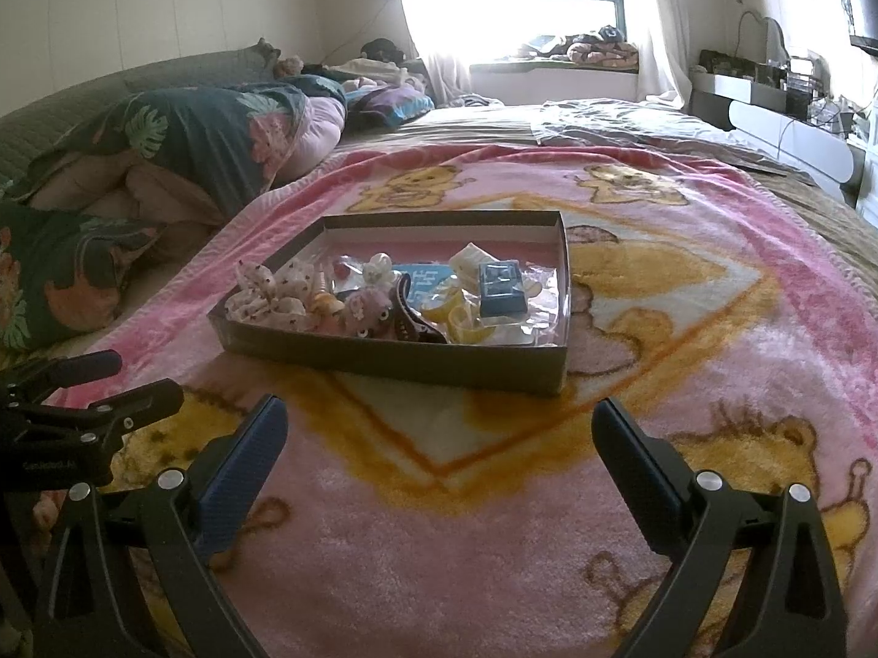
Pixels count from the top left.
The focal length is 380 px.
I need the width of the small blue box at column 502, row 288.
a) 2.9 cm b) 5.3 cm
a) 2.9 cm
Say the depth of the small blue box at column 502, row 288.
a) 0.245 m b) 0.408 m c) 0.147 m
a) 0.245 m
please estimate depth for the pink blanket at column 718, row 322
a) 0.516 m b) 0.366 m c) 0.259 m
c) 0.259 m
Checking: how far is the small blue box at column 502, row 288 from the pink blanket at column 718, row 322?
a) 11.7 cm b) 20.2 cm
b) 20.2 cm
